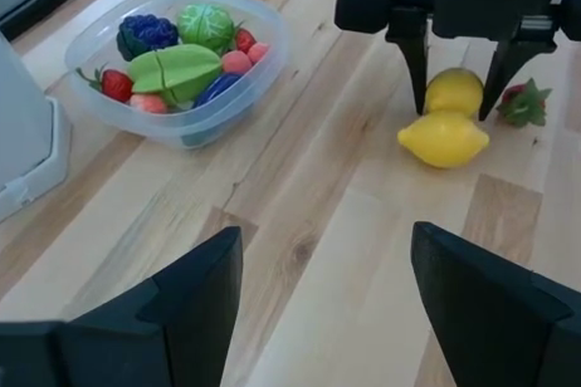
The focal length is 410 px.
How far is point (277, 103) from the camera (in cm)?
36.9
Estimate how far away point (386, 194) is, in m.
0.309
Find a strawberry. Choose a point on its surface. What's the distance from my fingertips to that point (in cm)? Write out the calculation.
Where the fingertips would meet: pixel (325, 242), depth ≈ 11.0 cm
Strawberry: pixel (525, 102), depth ≈ 32.9 cm
Ahead = object depth − fingertip depth = 32.9 − 11.0 = 21.9 cm
Right of the fingertips ≈ 18.3 cm
Down from the fingertips ≈ -7.5 cm
Total distance = √(ahead² + right² + down²) = √(21.9² + 18.3² + (-7.5)²) = 29.5 cm
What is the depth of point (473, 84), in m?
0.312
